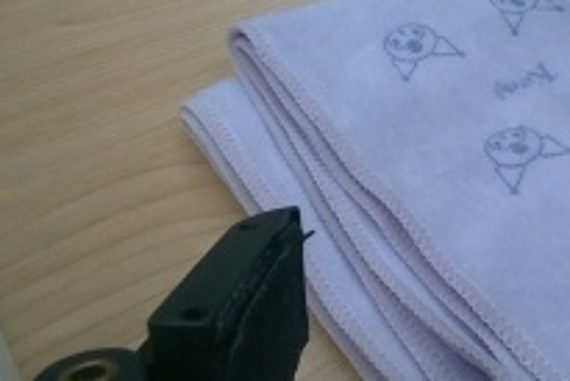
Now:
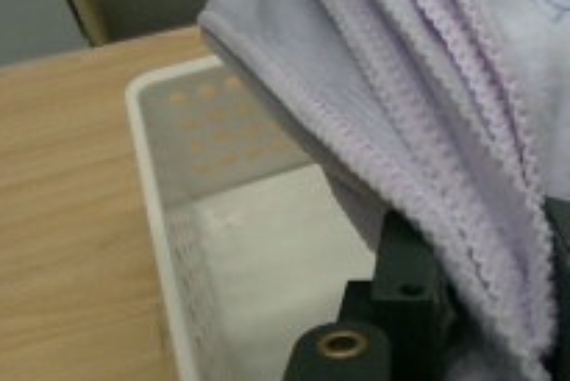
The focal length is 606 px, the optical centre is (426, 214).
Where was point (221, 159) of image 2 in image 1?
out of view
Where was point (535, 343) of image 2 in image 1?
moved
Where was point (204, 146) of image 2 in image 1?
out of view
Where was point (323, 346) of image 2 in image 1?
on the gripper
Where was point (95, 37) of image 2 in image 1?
out of view
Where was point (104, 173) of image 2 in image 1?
out of view
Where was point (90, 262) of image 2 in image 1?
out of view
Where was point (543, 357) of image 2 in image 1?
moved
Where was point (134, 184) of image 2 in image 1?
out of view
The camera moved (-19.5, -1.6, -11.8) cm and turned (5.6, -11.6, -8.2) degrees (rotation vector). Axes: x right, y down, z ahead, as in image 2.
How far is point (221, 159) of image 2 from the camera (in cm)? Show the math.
Match in image 1: out of view, so can't triangulate
Depth by eye ≈ 35.1 cm
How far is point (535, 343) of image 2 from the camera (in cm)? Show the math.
Match in image 1: it moved, so can't triangulate
Depth by eye ≈ 8.7 cm
